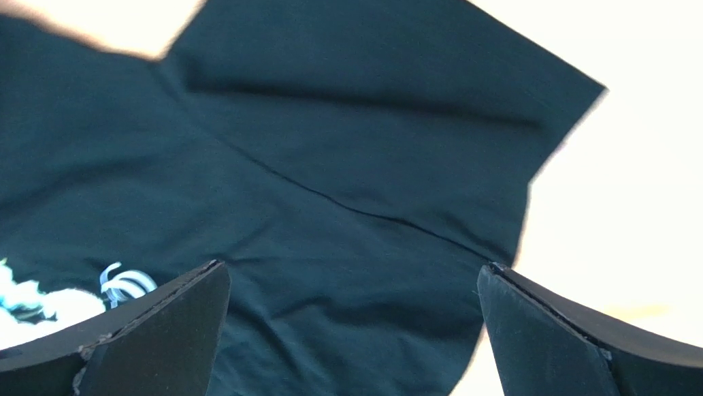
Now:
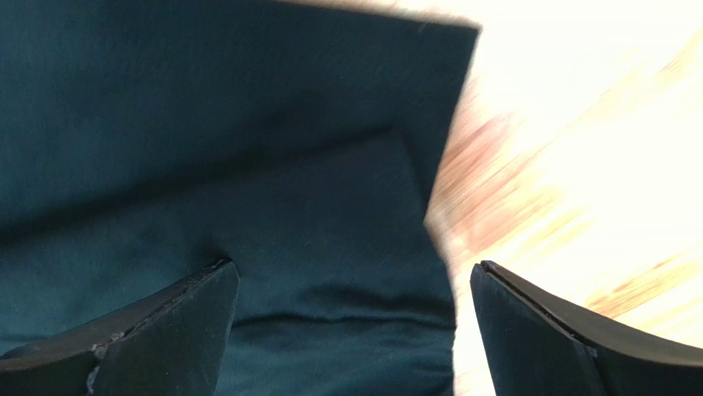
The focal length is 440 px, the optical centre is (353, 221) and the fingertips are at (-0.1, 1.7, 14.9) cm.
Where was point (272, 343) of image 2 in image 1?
[389, 236]
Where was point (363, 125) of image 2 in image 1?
[520, 116]
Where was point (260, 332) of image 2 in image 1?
[385, 226]
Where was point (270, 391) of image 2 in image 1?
[361, 275]
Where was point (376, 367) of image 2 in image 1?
[442, 283]
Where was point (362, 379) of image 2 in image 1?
[428, 290]
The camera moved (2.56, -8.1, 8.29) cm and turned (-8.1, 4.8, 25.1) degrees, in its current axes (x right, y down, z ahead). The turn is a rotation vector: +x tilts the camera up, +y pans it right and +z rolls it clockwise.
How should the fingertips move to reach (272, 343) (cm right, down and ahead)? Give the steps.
In image 1: (389, 236)
Lens distortion: small
Without the rotation = (389, 236) rotated by (8.1, -4.8, -25.1) degrees = (343, 167)
Parallax in y = 167 - 343 = -176 px
Pixels from centre = 167 - 221 = -54 px
Depth = (focal length · move down - pixels from centre · move ahead) / parallax = (440 · (-8.1) - (-54) · 8.29) / (-176) = (-3564 - (-447.66)) / (-176) = -3116.34 / (-176) = 17.7 cm
Right of the camera = (x - centre x) · depth / focal length = (272 - 353) · 17.7 / 440 = -3.3 cm
Down from the camera = (y - centre y) · depth / focal length = (343 - 221) · 17.7 / 440 = 4.9 cm
Offset = (right, down, depth) - fingertips = (-3.3, 4.9, 17.7) - (-0.1, 1.7, 14.9) = (-3.2, 3.2, 2.8) cm
Between the fingers? no
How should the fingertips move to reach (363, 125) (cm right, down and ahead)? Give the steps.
In image 1: (520, 116)
Lens distortion: small
Without the rotation = (520, 116) rotated by (8.1, -4.8, -25.1) degrees = (413, -4)
Parallax in y = -4 - 125 = -129 px
Pixels from centre = -4 - 221 = -225 px
Depth = (focal length · move down - pixels from centre · move ahead) / parallax = (440 · (-8.1) - (-225) · 8.29) / (-129) = (-3564 - (-1865.25)) / (-129) = -1698.75 / (-129) = 13.2 cm
Right of the camera = (x - centre x) · depth / focal length = (363 - 353) · 13.2 / 440 = 0.3 cm
Down from the camera = (y - centre y) · depth / focal length = (125 - 221) · 13.2 / 440 = -2.9 cm
Offset = (right, down, depth) - fingertips = (0.3, -2.9, 13.2) - (-0.1, 1.7, 14.9) = (0.4, -4.6, -1.7) cm
Between the fingers? no
